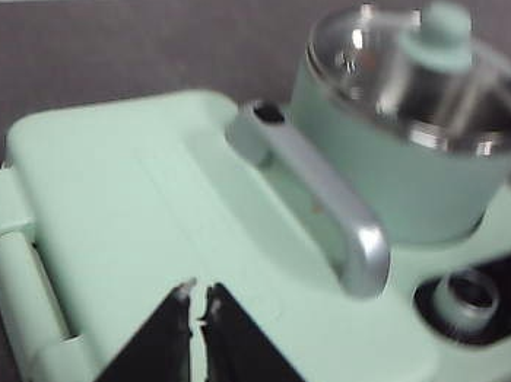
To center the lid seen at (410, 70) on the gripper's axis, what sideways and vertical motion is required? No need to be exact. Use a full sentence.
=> It's 14 cm to the right and 3 cm down in the gripper's frame.
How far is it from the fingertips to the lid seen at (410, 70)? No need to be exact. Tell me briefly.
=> The lid seen at (410, 70) is 35 cm away.
